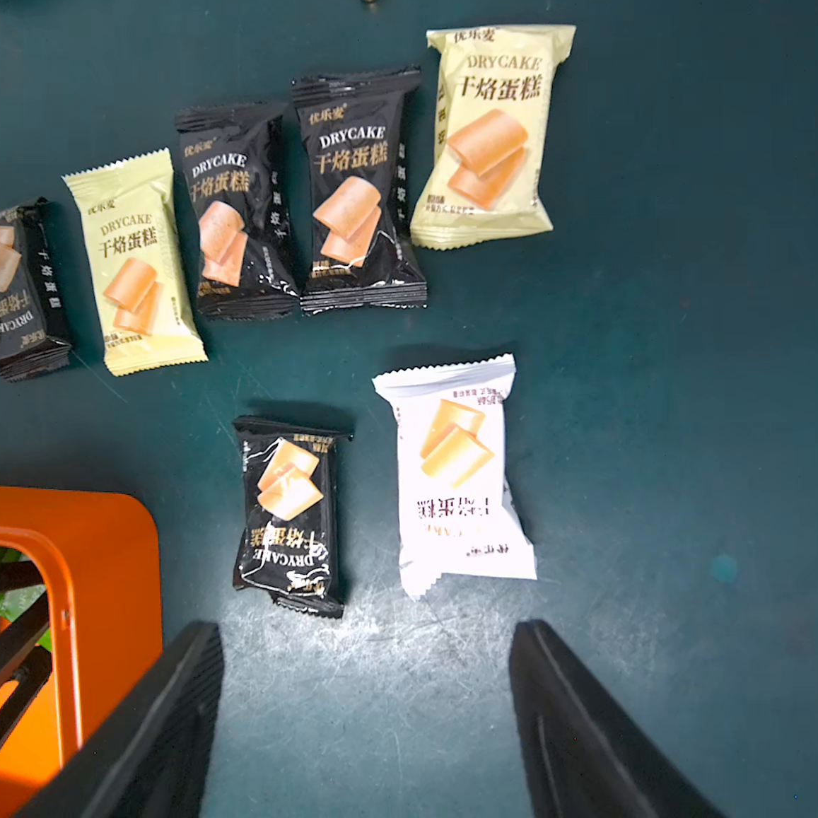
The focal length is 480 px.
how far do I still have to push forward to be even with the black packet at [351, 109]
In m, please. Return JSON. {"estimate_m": 0.157}
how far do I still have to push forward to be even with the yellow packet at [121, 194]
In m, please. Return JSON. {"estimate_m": 0.177}
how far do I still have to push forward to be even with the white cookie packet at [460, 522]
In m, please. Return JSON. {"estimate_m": 0.087}
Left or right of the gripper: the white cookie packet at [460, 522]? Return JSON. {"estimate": "right"}
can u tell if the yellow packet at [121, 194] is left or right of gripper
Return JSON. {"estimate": "left"}
